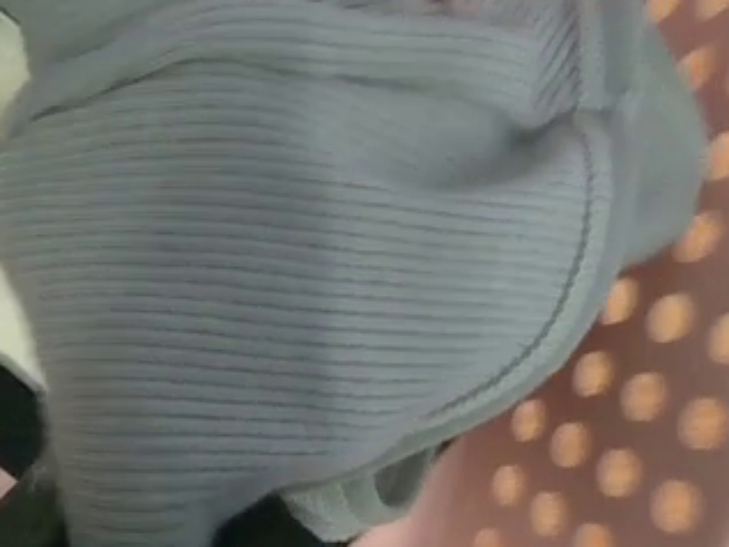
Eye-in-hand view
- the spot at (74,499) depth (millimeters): 104
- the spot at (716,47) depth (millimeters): 195
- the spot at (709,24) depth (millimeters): 199
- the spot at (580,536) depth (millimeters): 196
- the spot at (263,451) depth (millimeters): 108
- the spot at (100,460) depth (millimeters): 103
